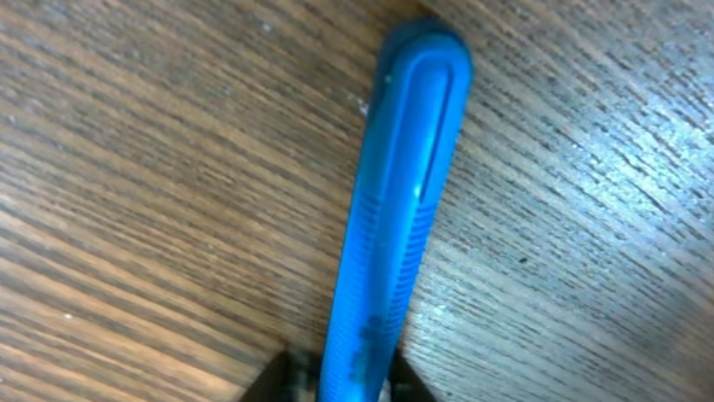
What is the true 3D distance from the point at (585, 379) to the point at (327, 174)? Answer in a sentence. Answer: The distance from the point at (585, 379) to the point at (327, 174) is 75 millimeters.
What depth would a depth sensor at the camera report for the point at (562, 219)? Answer in a sentence. Answer: In this image, the depth of the point at (562, 219) is roughly 75 millimeters.
If you measured from the camera, would the point at (327, 174) or the point at (585, 379) be closer? Answer in a sentence. Answer: From the camera's viewpoint, the closer of the point at (327, 174) and the point at (585, 379) is the point at (327, 174).
